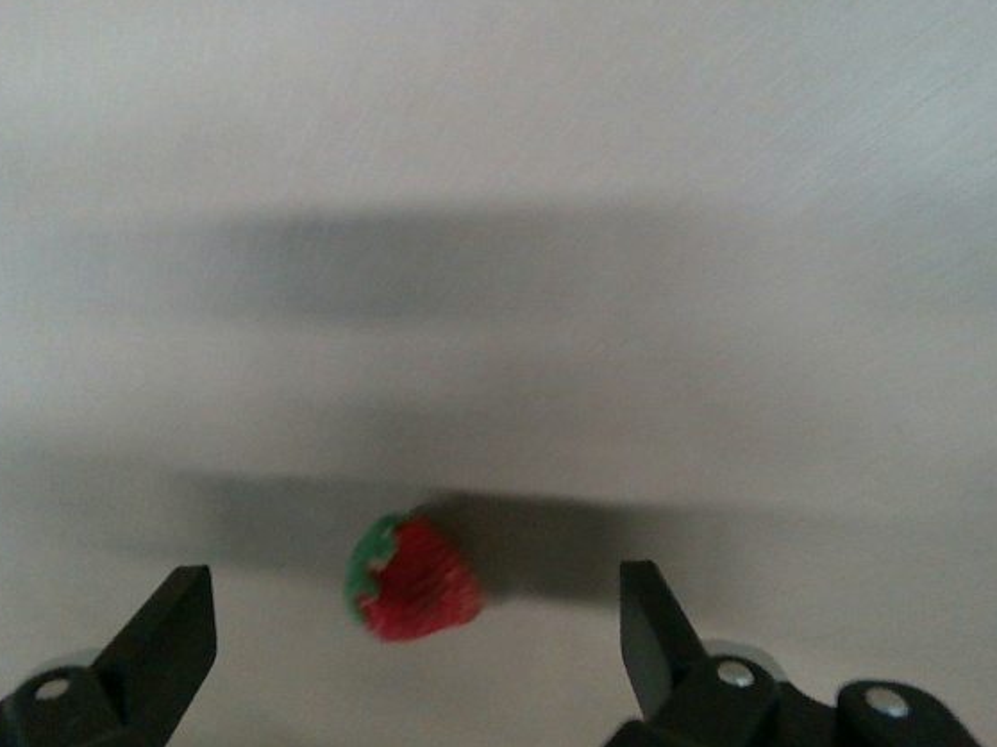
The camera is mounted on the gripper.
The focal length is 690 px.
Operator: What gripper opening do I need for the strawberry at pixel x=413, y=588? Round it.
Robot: 0.03 m
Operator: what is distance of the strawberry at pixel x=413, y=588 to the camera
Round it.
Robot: 0.18 m
